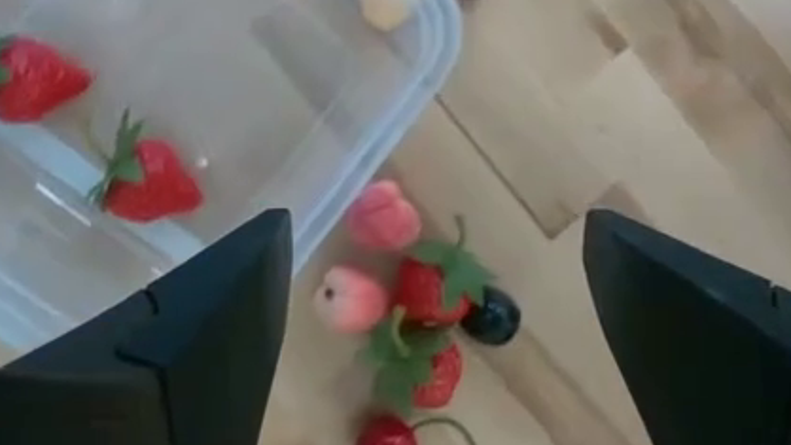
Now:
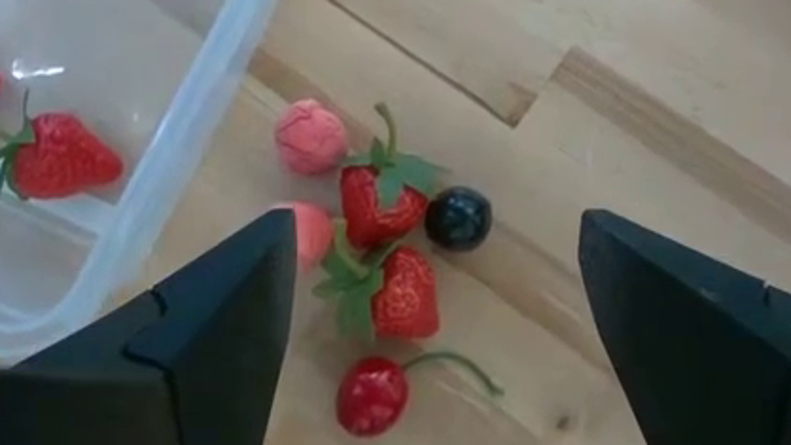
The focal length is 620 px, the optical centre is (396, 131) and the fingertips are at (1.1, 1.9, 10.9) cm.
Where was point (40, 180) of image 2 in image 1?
[132, 203]
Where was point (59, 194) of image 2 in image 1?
[146, 217]
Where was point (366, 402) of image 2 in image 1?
out of view
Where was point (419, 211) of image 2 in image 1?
[467, 313]
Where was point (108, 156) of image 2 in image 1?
[192, 187]
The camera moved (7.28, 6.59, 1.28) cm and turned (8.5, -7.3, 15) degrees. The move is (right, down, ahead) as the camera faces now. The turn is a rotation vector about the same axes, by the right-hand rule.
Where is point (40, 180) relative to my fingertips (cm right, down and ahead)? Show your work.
In image 1: (132, 203)
Lens distortion: small
Corrected for the turn = (132, 203) rotated by (-8.5, 7.3, -15) degrees = (252, 349)
Parallax in x = 252 - 40 = 212 px
Pixels from centre = 252 - 396 = -144 px
Depth = (focal length * move right - pixels from centre * move ahead) / parallax = (620 * 7.28 - (-144) * 1.28) / 212 = (4513.6 - (-184.32)) / 212 = 4697.92 / 212 = 22.2 cm
Right of the camera = (x - centre x) * depth / focal length = (40 - 396) * 22.2 / 620 = -12.7 cm
Down from the camera = (y - centre y) * depth / focal length = (180 - 131) * 22.2 / 620 = 1.8 cm
From the fingertips = (right, down, depth) - fingertips = (-12.7, 1.8, 22.2) - (1.1, 1.9, 10.9) = (-13.8, -0.1, 11.3) cm
Between the fingers? no
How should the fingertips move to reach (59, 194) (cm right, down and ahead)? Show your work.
In image 1: (146, 217)
Lens distortion: small
Corrected for the turn = (146, 217) rotated by (-8.5, 7.3, -15) degrees = (268, 360)
Parallax in x = 268 - 59 = 209 px
Pixels from centre = 268 - 396 = -128 px
Depth = (focal length * move right - pixels from centre * move ahead) / parallax = (620 * 7.28 - (-128) * 1.28) / 209 = (4513.6 - (-163.84)) / 209 = 4677.44 / 209 = 22.4 cm
Right of the camera = (x - centre x) * depth / focal length = (59 - 396) * 22.4 / 620 = -12.2 cm
Down from the camera = (y - centre y) * depth / focal length = (194 - 131) * 22.4 / 620 = 2.3 cm
From the fingertips = (right, down, depth) - fingertips = (-12.2, 2.3, 22.4) - (1.1, 1.9, 10.9) = (-13.3, 0.4, 11.5) cm
Between the fingers? no
